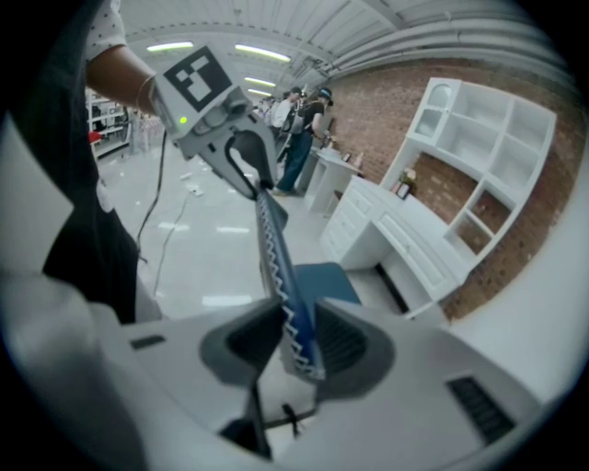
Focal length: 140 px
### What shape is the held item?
It is long, narrow and flat, like a strip.

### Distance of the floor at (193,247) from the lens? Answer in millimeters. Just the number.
949

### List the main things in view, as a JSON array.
["grippers", "dark blue item with zigzag pattern", "white desk", "white shelves", "brick wall", "people", "ceiling lights", "floor", "cable"]

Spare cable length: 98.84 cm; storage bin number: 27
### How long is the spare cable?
98.84 cm

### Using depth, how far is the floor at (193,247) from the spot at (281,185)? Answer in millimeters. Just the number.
1549

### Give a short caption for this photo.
Two grippers hold a dark blue item with a zigzag pattern in a room with white furniture and a brick wall.

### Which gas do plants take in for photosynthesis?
Carbon dioxide

